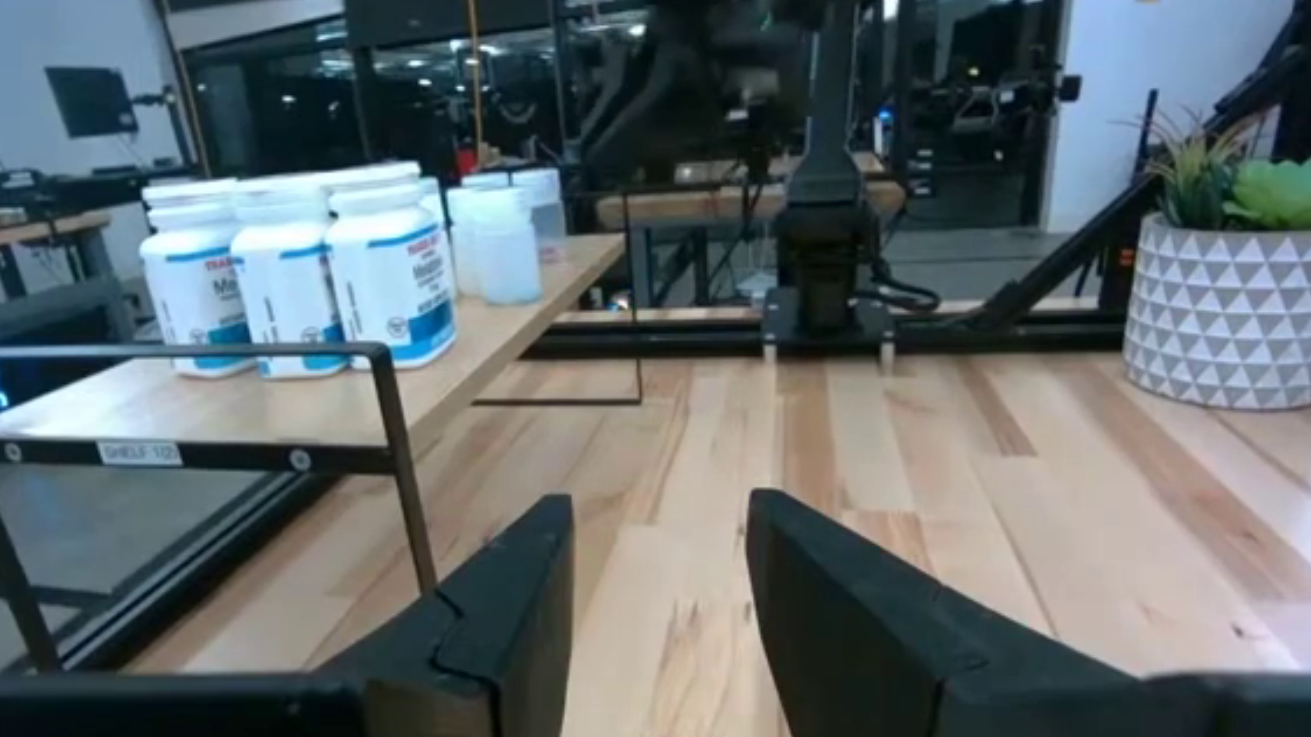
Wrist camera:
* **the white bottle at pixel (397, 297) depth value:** 308 mm.
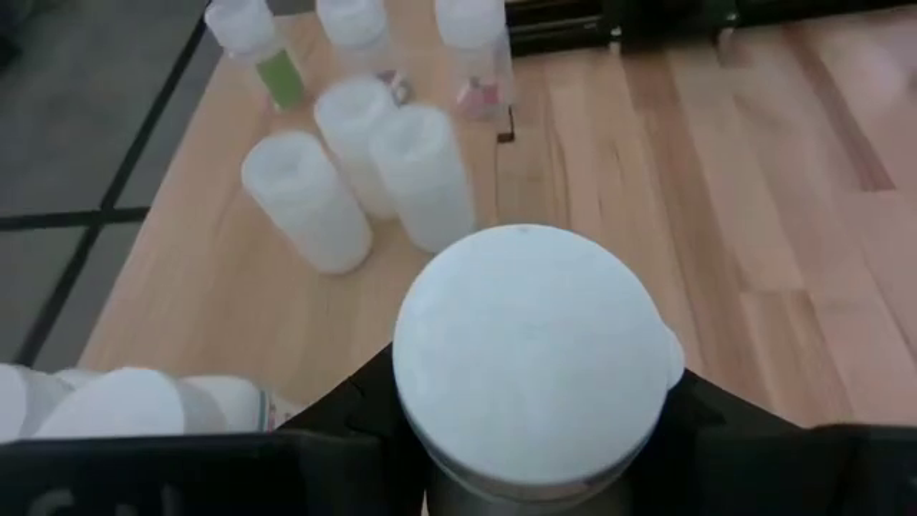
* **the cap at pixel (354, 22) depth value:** 228 mm.
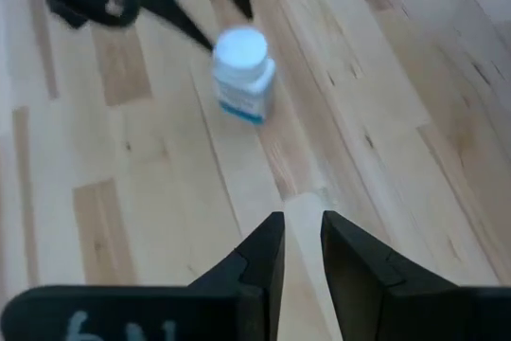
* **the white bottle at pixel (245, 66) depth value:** 232 mm.
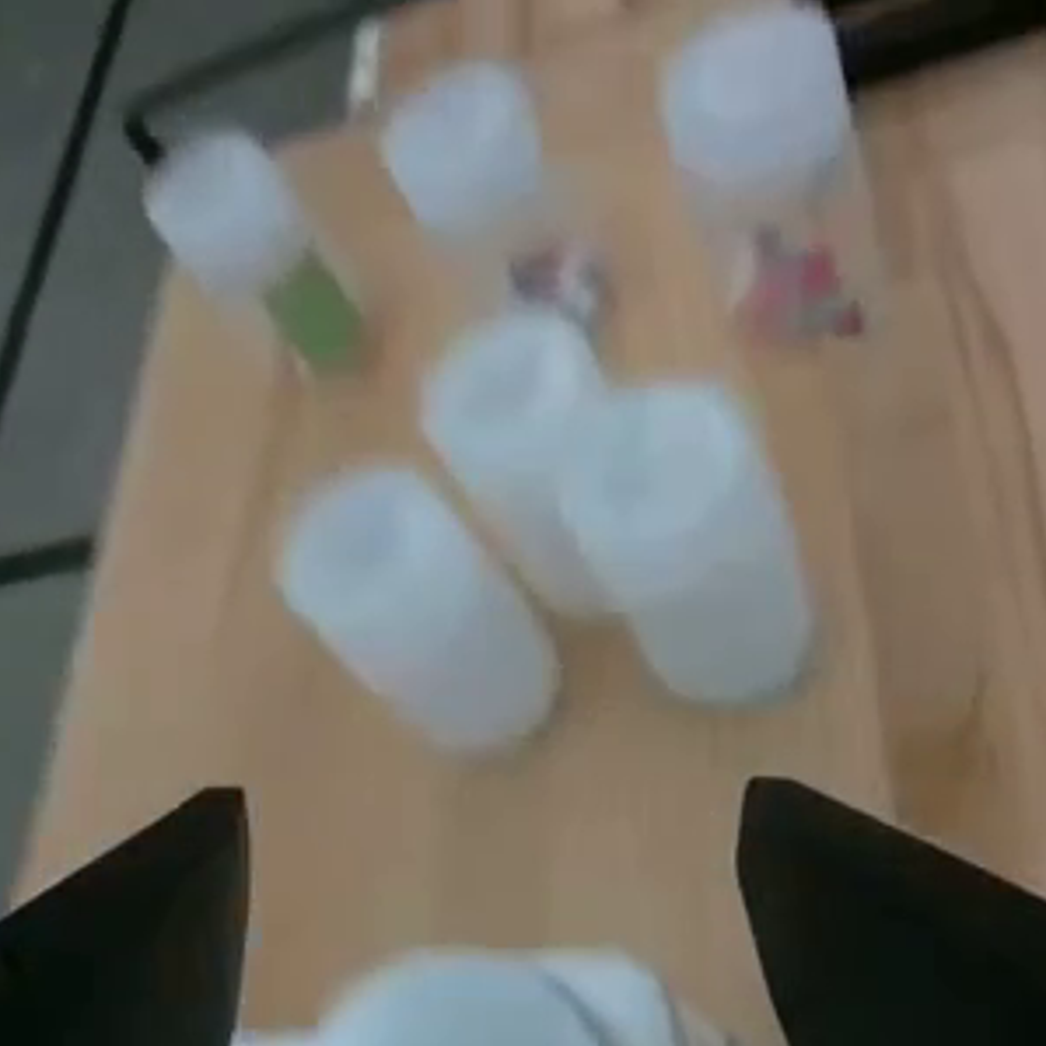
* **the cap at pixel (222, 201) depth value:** 269 mm.
